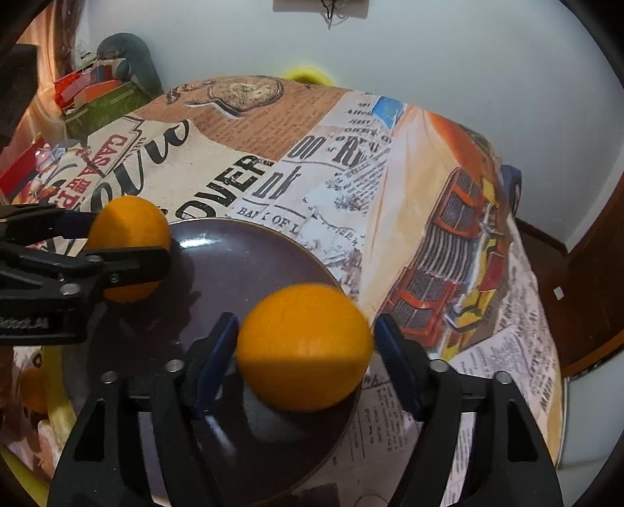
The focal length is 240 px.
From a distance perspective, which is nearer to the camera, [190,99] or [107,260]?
[107,260]

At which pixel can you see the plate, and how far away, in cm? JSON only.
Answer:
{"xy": [242, 257], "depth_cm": 16.7}

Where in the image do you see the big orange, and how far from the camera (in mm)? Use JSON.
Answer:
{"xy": [130, 224], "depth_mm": 105}

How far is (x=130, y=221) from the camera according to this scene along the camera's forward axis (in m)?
0.11

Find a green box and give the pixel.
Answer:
(105, 105)

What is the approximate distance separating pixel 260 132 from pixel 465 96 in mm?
1080

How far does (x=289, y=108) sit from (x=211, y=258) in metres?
0.29

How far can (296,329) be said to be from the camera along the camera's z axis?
0.09 m

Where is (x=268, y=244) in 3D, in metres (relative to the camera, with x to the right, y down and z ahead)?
(-0.026, -0.010, 0.169)

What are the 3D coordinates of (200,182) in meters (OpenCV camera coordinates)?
(-0.113, -0.082, 0.234)

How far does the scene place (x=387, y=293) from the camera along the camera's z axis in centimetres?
16.7

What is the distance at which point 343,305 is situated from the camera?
0.326ft

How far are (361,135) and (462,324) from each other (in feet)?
0.82

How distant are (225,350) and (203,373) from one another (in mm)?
22

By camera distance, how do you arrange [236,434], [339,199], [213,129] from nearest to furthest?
[236,434], [339,199], [213,129]

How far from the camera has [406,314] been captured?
0.16 meters

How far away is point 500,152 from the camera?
864 mm

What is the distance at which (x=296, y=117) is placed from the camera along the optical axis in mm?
316

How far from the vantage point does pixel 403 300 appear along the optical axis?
164mm

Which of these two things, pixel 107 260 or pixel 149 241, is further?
pixel 149 241
